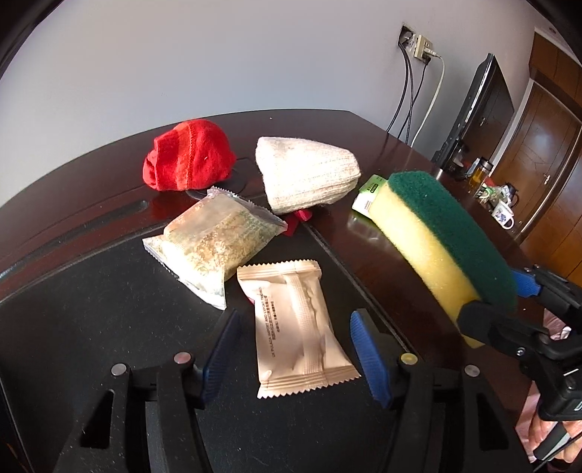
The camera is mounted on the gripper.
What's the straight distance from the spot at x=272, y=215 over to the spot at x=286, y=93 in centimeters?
32
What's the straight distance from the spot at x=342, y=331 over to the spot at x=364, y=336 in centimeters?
3
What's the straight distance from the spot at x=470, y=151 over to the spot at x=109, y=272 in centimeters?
189
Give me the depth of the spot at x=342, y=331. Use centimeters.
12
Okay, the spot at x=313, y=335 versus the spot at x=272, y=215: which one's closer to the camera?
spot at x=313, y=335
